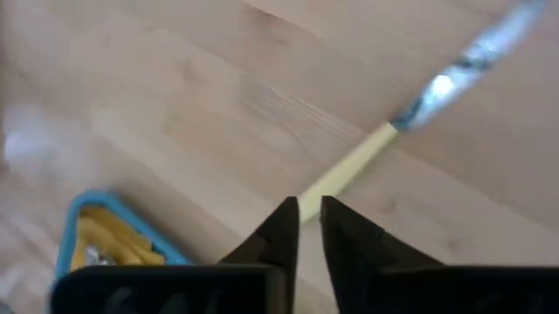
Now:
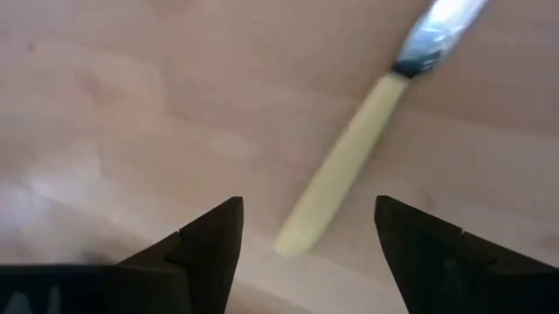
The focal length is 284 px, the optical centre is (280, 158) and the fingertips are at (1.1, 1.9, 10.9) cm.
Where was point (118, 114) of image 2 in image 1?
[197, 94]
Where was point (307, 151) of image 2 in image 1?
[324, 154]
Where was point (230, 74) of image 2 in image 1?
[290, 92]
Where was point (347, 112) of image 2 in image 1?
[357, 137]
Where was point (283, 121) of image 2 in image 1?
[315, 131]
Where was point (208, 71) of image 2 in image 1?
[276, 85]
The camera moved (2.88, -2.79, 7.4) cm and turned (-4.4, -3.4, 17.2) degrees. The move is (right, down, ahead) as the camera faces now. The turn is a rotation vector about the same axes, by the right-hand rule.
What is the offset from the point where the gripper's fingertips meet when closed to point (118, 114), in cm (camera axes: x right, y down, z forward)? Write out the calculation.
In image 1: (197, 94)
Lens distortion: small
With the camera's turn undone = (197, 94) rotated by (4.4, 3.4, -17.2) degrees = (195, 97)
Shift in x = 195 - 118 = 77 px
Pixels from centre = 195 - 280 = -85 px
Depth = (focal length * move right - pixels from centre * move ahead) / shift = (284 * 2.88 - (-85) * 7.4) / 77 = (817.92 - (-629)) / 77 = 1446.92 / 77 = 18.8 cm
Right of the camera: about -10.9 cm
Down from the camera: about -2.9 cm
Offset = (right, down, depth) - fingertips = (-10.9, -2.9, 18.8) - (1.1, 1.9, 10.9) = (-12.0, -4.8, 7.9) cm
Is that point where the fingertips would close? no
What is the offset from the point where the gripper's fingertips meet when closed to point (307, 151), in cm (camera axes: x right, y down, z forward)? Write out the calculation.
In image 1: (324, 154)
Lens distortion: small
With the camera's turn undone = (324, 154) rotated by (4.4, 3.4, -17.2) degrees = (335, 117)
Shift in y = 117 - 151 = -34 px
Pixels from centre = 117 - 158 = -41 px
Depth = (focal length * move down - pixels from centre * move ahead) / shift = (284 * (-2.79) - (-41) * 7.4) / (-34) = (-792.36 - (-303.4)) / (-34) = -488.96 / (-34) = 14.4 cm
Right of the camera = (x - centre x) * depth / focal length = (307 - 280) * 14.4 / 284 = 1.4 cm
Down from the camera = (y - centre y) * depth / focal length = (151 - 158) * 14.4 / 284 = -0.4 cm
Offset = (right, down, depth) - fingertips = (1.4, -0.4, 14.4) - (1.1, 1.9, 10.9) = (0.3, -2.3, 3.5) cm
Is that point where the fingertips would close? no
